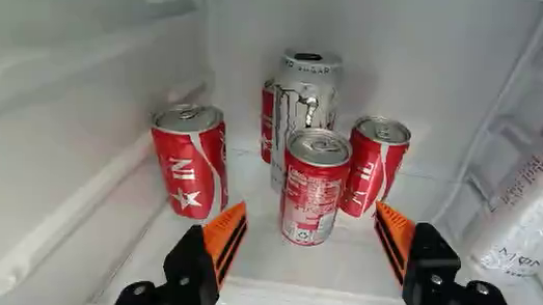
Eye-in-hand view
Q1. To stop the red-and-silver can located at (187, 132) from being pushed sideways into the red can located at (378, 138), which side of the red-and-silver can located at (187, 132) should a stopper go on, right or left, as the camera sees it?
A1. right

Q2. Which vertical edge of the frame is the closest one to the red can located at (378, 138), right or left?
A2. right

